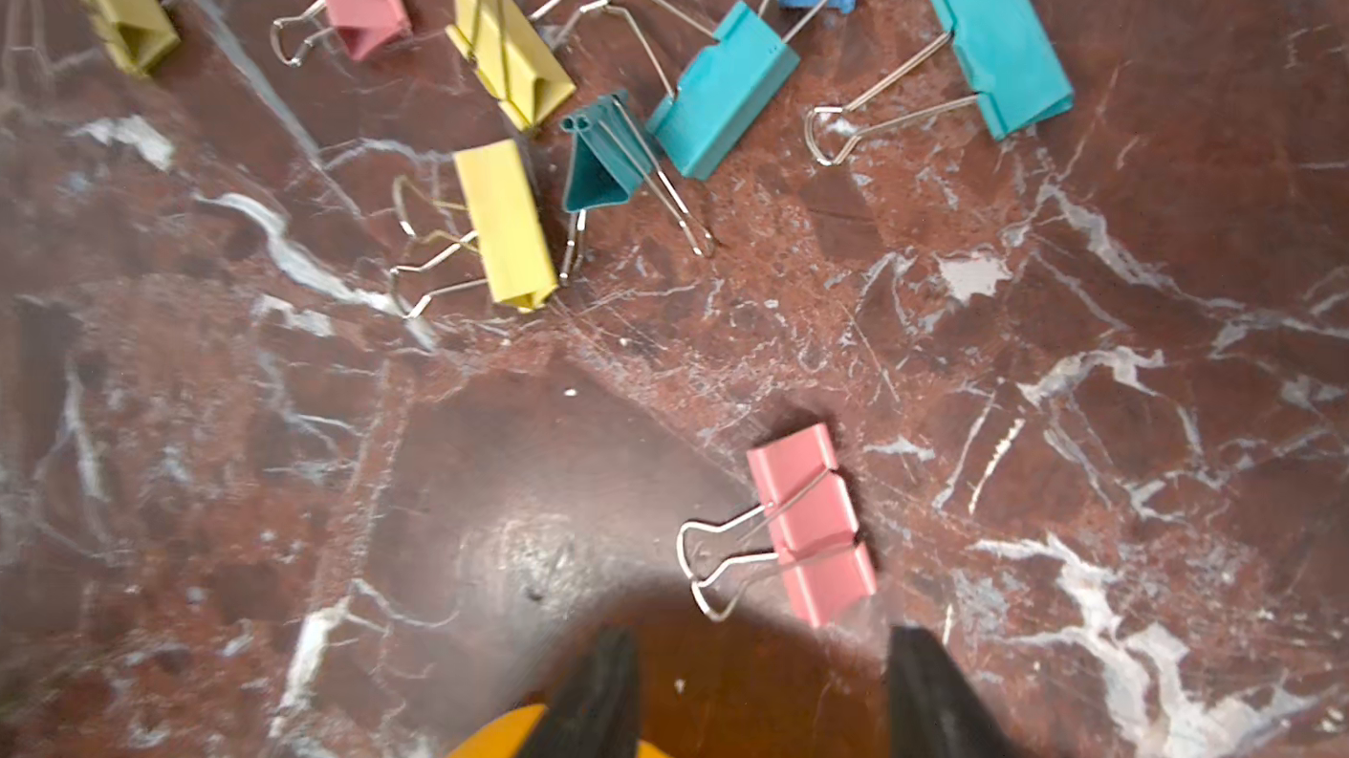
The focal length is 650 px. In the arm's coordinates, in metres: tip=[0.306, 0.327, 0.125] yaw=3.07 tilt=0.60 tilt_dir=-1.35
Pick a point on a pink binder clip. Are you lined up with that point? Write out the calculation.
Pink binder clip: at (822, 557)
Spot straight below the gripper: (833, 495)
Offset right in the picture ≈ -0.004 m
Offset up in the picture ≈ -0.019 m
Picture right, in the arm's axes = (cos(yaw), sin(yaw)) = (cos(3.07), sin(3.07)) = (-0.997, 0.072)
Picture up, in the arm's axes = (-sin(yaw), cos(yaw)) = (-0.072, -0.997)
Move = offset right × picture right + offset up × picture up = -0.004 × (-0.997, 0.072) + (-0.019) × (-0.072, -0.997) = (0.005, 0.019) m
Goal = tip + move = (0.306, 0.327) + (0.005, 0.019) = (0.311, 0.346) m
Distance to move = √(0.005² + 0.019²) = 0.01965 m
Lined up (within 0.02 m)? 0.01965 < 0.02, so yes
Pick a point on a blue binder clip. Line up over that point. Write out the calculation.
Blue binder clip: at (1013, 72)
Spot straight below the gripper: (833, 495)
Offset right in the picture ≈ 0.057 m
Offset up in the picture ≈ 0.122 m
Picture right, in the arm's axes = (cos(yaw), sin(yaw)) = (cos(3.07), sin(3.07)) = (-0.997, 0.072)
Picture up, in the arm's axes = (-sin(yaw), cos(yaw)) = (-0.072, -0.997)
Move = offset right × picture right + offset up × picture up = 0.057 × (-0.997, 0.072) + 0.122 × (-0.072, -0.997) = (-0.066, -0.118) m
Goal = tip + move = (0.306, 0.327) + (-0.066, -0.118) = (0.240, 0.209) m
Distance to move = √((-0.066)² + (-0.118)²) = 0.135 m
Already lined up (within 0.02 m)? 0.135 ≥ 0.02, so no
